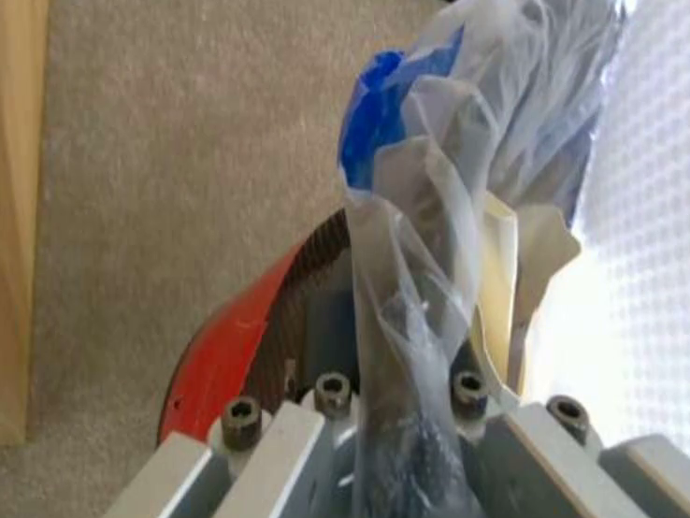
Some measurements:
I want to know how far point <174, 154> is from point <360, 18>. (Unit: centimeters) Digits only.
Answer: 32.9
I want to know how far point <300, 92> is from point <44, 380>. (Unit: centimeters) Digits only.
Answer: 35.9
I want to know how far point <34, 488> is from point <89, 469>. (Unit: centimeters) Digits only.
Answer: 3.8
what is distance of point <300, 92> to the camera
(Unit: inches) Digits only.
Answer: 22.1
